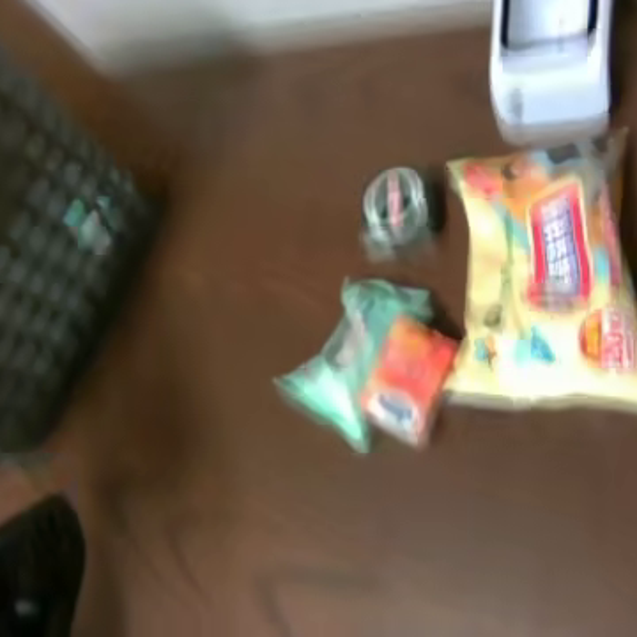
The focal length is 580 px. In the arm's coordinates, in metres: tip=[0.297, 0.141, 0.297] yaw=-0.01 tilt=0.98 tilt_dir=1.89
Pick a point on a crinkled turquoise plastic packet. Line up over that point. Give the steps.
Crinkled turquoise plastic packet: at (322, 386)
Where the gripper would land: (576, 591)
Gap right in the image: about -0.158 m
Gap up in the image: about 0.141 m
Image right, in the arm's axes = (cos(yaw), sin(yaw)) = (cos(-0.01), sin(-0.01)) = (1.000, -0.010)
Image up, in the arm's axes = (-sin(yaw), cos(yaw)) = (0.010, 1.000)
Move = gap right * image right + gap up * image up = -0.158 * (1.000, -0.010) + 0.141 * (0.010, 1.000) = (-0.157, 0.143) m
Goal = tip + move = (0.297, 0.141) + (-0.157, 0.143) = (0.140, 0.284) m
Length of the move = sqrt((-0.157)^2 + 0.143^2) = 0.212 m
Lined up already (within 0.02 m)? 0.212 >= 0.02, so no
